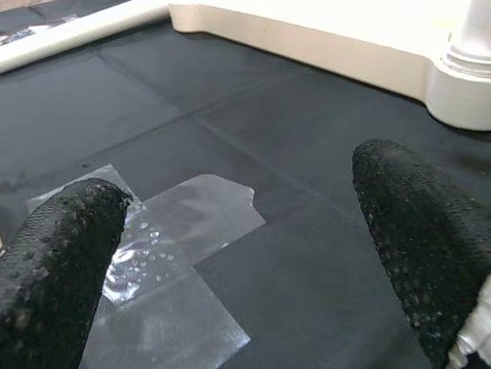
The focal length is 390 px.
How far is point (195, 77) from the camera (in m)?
0.366
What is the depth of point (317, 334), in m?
0.149
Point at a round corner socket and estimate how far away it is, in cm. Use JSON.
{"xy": [465, 101], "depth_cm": 24.1}
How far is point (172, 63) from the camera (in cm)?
40.2
